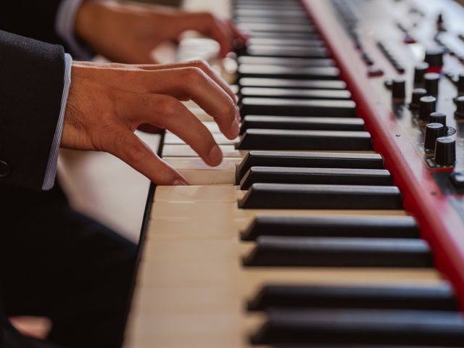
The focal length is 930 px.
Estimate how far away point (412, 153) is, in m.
0.56
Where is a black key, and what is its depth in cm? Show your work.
Position in the image: (355, 296)
Endpoints: (252, 298), (454, 296)
Size in pixels = √((454 - 252)² + (298 - 296)²) = 202 px
True size ≈ 9.7 cm
Distance = focal length × true size / size in pixels = 930 × 9.7 / 202 = 44.7 cm
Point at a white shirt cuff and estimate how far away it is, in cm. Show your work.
Position in the image: (58, 130)
Endpoints: (48, 188), (69, 56)
Size in pixels = √((69 - 48)² + (188 - 56)²) = 134 px
True size ≈ 8.1 cm
Distance = focal length × true size / size in pixels = 930 × 8.1 / 134 = 56.2 cm
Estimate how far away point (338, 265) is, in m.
0.47
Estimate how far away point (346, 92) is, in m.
0.68
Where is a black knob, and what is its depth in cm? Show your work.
Position in the image: (445, 151)
Endpoints: (444, 164), (446, 136)
Size in pixels = √((446 - 444)² + (164 - 136)²) = 28 px
True size ≈ 1.6 cm
Distance = focal length × true size / size in pixels = 930 × 1.6 / 28 = 53.1 cm
